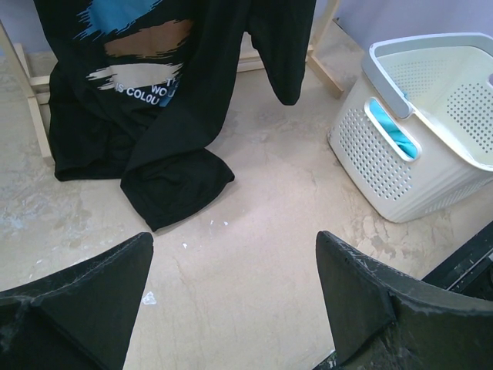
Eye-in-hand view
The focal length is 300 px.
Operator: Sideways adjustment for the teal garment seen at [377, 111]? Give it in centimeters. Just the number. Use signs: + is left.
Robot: -21.4
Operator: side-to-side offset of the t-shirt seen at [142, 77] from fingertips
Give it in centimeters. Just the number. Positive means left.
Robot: +15.3
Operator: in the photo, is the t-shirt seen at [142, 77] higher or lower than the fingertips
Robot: higher
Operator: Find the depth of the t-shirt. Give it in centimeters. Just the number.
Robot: 45.4
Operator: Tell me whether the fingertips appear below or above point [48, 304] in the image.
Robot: above
